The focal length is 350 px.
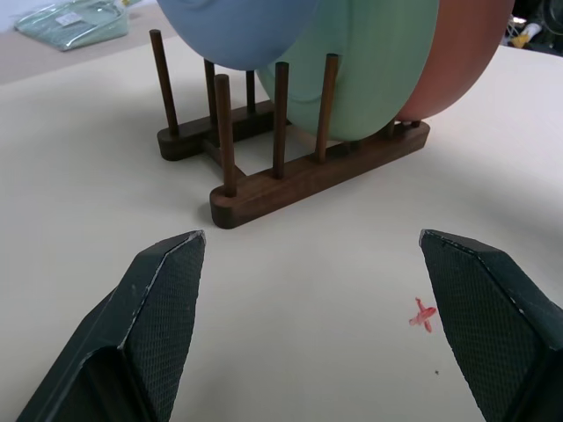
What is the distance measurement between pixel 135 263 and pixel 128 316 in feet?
0.053

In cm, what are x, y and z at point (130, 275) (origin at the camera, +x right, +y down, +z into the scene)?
(-3.1, 1.3, 7.0)

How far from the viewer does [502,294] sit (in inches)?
2.59

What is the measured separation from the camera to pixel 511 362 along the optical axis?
0.064 meters

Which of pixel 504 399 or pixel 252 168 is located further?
pixel 252 168

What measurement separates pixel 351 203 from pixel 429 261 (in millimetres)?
158

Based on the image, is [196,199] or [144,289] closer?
[144,289]

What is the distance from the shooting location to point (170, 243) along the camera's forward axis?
0.088 metres

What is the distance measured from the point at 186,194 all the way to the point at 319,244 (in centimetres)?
10.4

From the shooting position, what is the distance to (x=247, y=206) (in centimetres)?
22.7

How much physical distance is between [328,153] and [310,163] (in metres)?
0.021

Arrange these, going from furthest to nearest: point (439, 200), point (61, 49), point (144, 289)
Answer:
point (61, 49)
point (439, 200)
point (144, 289)

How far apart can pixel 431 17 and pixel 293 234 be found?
15.0cm

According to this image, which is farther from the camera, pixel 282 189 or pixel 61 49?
pixel 61 49

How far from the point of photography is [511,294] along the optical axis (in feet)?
0.213

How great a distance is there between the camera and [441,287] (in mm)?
92

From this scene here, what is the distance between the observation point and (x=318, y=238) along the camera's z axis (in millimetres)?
226

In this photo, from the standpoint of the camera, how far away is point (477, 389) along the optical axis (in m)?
0.074

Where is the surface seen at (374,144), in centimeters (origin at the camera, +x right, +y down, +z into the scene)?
(7.6, -5.7, 28.6)

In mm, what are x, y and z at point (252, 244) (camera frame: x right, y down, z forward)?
(-19, 20, 219)

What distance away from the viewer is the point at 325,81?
0.732 ft

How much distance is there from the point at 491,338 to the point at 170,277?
0.068 m

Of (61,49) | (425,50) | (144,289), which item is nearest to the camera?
(144,289)
